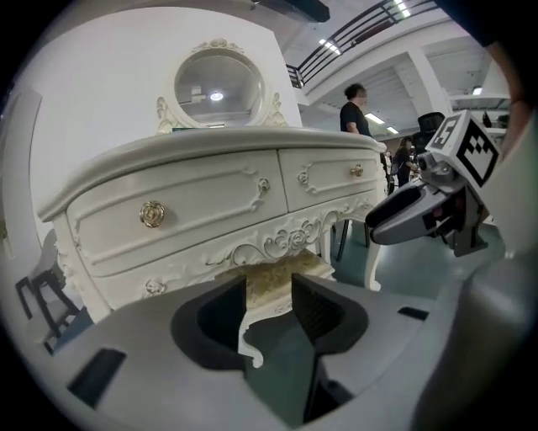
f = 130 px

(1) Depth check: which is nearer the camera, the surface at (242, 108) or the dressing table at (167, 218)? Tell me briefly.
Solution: The dressing table at (167, 218).
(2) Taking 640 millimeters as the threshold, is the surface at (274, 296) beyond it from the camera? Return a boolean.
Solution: False
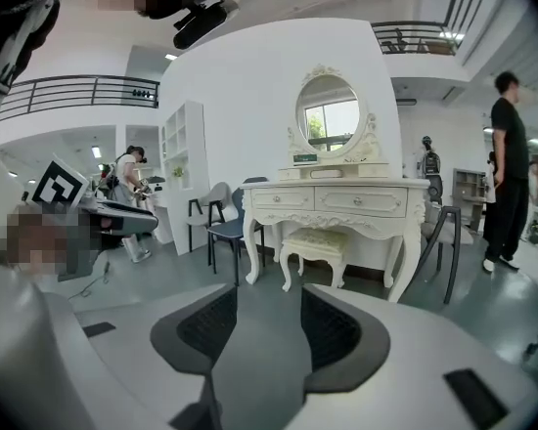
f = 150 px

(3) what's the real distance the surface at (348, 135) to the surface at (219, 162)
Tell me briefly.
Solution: Straight line: 1118 millimeters.
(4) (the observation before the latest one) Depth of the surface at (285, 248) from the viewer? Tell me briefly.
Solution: 243 millimeters.
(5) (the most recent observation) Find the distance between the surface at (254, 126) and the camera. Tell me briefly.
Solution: About 1012 millimeters from the camera.
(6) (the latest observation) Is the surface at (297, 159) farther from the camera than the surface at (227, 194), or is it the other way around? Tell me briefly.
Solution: The more distant is the surface at (227, 194).
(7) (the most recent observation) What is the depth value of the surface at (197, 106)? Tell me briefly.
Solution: Around 1262 millimeters.
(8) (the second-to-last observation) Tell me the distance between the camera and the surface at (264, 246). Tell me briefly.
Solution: Around 225 millimeters.
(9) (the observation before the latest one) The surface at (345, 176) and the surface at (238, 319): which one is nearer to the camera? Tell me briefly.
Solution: The surface at (238, 319), it seems.
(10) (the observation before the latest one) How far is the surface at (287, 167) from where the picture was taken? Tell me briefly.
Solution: Depth: 219 millimeters.
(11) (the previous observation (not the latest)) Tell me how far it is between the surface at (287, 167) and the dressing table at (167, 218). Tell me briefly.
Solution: About 213 millimeters.
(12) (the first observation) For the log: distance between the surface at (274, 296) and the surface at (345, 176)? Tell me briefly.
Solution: Estimated: 345 millimeters.
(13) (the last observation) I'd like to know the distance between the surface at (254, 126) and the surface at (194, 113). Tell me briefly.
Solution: About 813 millimeters.
